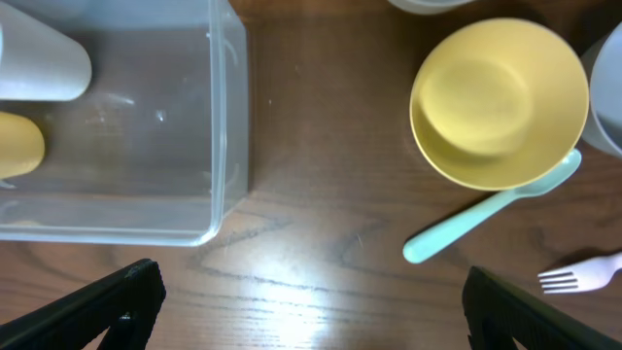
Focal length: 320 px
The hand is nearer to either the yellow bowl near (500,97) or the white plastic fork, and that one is the yellow bowl.
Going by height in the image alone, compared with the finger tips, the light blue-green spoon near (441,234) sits higher.
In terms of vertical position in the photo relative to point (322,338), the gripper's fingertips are further up.
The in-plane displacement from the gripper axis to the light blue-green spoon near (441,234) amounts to 4.5 inches right and 3.6 inches down.
